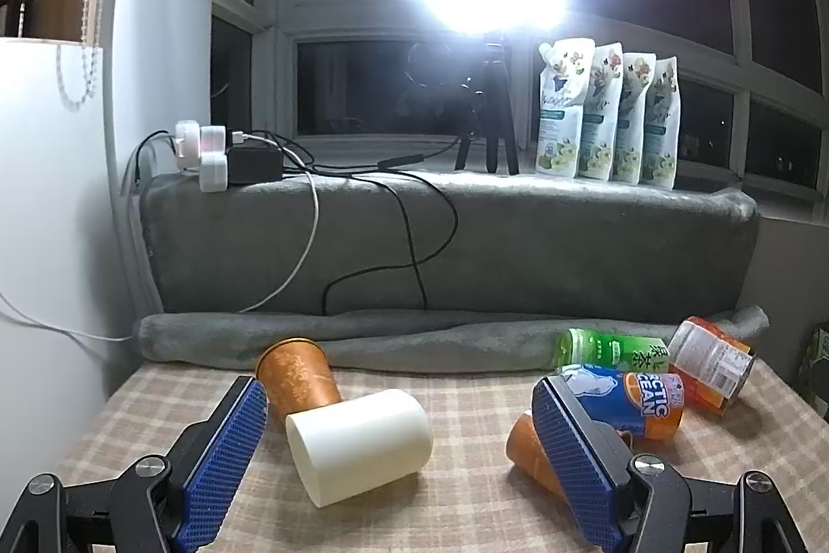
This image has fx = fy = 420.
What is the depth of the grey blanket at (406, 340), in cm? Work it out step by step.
True size ≈ 7.0 cm
Edge pixels: (406, 310), (406, 372)
Apparent size = 372 - 310 = 62 px
Distance from the camera = focal length × true size / apparent size = 420 × 7.0 / 62 = 47.4 cm
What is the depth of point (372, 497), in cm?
29.0
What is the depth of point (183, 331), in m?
0.430
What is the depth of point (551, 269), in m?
0.463
